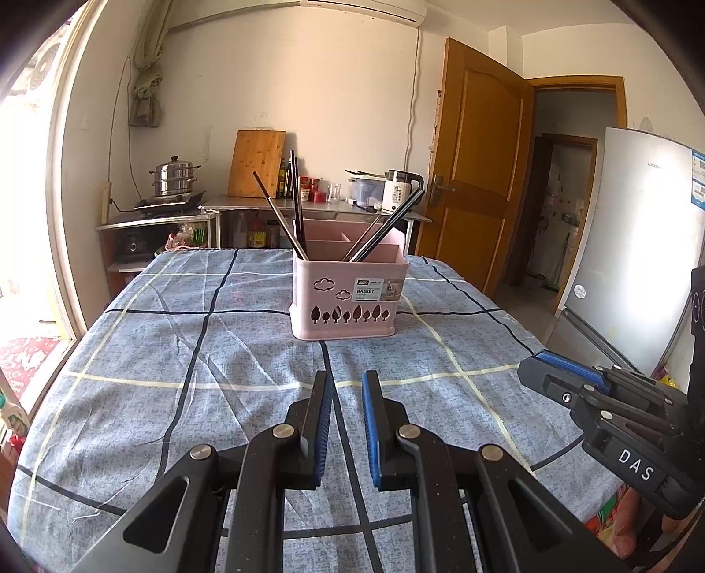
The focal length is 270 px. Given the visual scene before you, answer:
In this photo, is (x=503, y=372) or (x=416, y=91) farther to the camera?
(x=416, y=91)

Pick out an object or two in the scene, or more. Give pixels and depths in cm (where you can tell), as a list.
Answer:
- steamer pot [174, 176]: 109.1 cm
- checked blue tablecloth [198, 353]: 29.4 cm
- pink utensil basket [348, 293]: 34.3 cm
- fridge [639, 265]
- kettle [399, 190]: 128.7 cm
- steel counter [247, 203]: 126.1 cm

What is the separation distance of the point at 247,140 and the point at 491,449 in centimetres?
178.3

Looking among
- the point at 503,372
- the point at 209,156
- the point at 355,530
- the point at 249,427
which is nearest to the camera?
the point at 355,530

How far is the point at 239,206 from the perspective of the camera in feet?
3.787

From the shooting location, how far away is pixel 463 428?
0.805ft

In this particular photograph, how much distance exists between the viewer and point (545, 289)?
3.087m

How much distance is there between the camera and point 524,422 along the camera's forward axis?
248 mm

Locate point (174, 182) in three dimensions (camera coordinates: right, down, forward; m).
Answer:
(-0.927, -0.668, 1.106)

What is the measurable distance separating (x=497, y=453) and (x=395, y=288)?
0.302 metres

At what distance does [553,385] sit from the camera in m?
0.116

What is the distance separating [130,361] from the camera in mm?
251

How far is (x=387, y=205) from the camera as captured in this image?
4.426 feet

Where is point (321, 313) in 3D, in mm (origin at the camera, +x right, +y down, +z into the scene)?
(-35, 7, 350)

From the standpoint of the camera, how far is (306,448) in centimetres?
7.5

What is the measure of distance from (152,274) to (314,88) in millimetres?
1557

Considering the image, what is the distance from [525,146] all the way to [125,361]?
2212mm

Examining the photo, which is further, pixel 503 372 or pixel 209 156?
pixel 209 156
